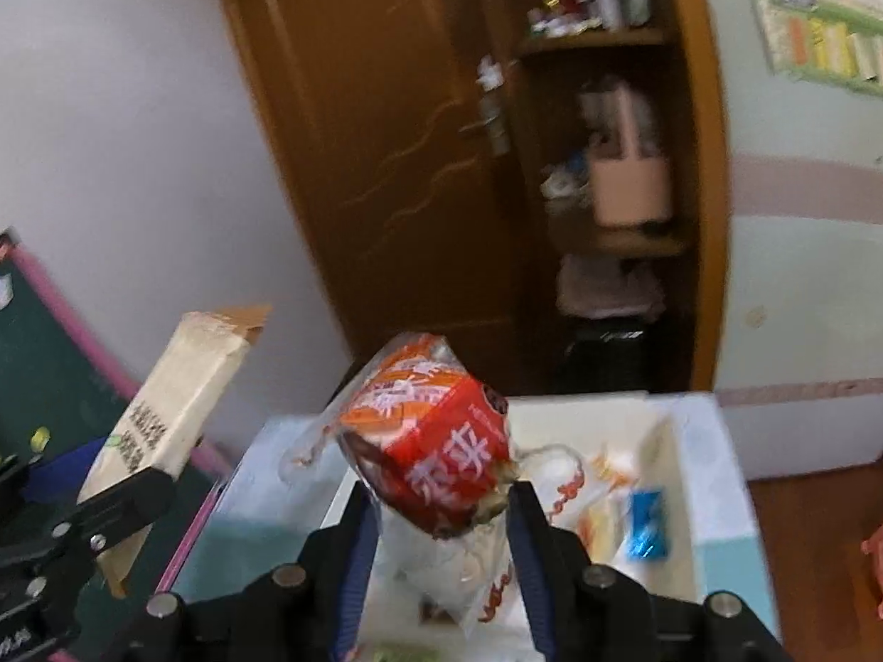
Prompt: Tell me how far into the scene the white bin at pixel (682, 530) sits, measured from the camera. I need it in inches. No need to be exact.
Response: The camera is 11 in from the white bin at pixel (682, 530).

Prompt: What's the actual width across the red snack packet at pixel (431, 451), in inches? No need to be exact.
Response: Around 2 in, I'd say.

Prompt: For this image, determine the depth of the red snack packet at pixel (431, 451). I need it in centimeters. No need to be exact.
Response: The red snack packet at pixel (431, 451) sits about 9 cm away.

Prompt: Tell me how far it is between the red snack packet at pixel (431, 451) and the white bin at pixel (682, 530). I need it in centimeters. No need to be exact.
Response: Straight line: 29 cm.

